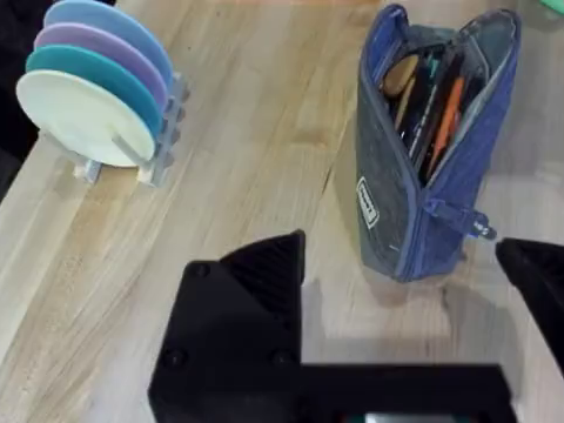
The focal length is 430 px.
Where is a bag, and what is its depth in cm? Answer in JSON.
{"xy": [417, 219], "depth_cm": 28.5}
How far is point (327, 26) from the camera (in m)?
0.463
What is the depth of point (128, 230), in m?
0.401
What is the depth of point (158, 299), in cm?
37.1
